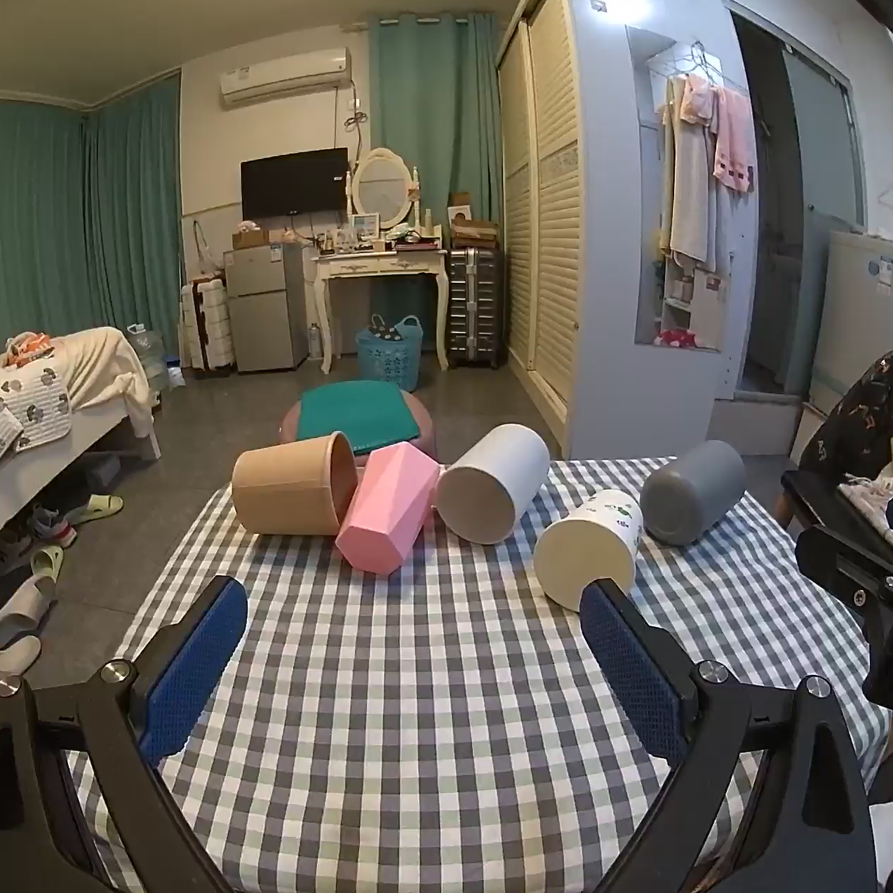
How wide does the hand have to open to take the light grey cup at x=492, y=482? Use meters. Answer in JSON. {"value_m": 0.065}
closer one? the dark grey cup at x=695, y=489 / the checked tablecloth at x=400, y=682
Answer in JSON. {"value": "checked tablecloth"}
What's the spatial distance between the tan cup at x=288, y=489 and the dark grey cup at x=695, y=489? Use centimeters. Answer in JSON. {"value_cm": 31.7}
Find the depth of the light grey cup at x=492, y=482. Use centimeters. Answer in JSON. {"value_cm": 31.2}
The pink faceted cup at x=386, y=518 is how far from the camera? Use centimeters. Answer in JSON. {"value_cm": 30.1}
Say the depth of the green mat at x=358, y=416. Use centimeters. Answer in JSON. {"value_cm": 69.4}
